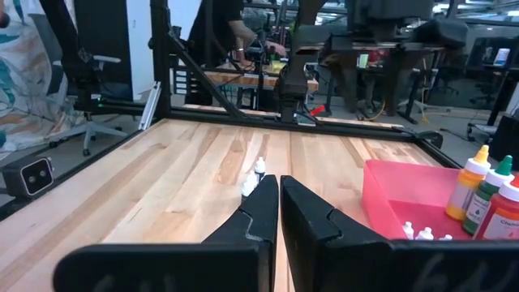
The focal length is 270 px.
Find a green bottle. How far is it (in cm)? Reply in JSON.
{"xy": [499, 175], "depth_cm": 34.0}
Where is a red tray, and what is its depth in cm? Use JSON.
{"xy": [408, 189], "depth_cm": 44.0}
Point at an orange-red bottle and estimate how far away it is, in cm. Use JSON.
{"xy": [498, 227], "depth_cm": 32.2}
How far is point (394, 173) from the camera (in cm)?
43.3
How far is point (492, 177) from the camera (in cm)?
34.4
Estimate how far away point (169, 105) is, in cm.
77.0
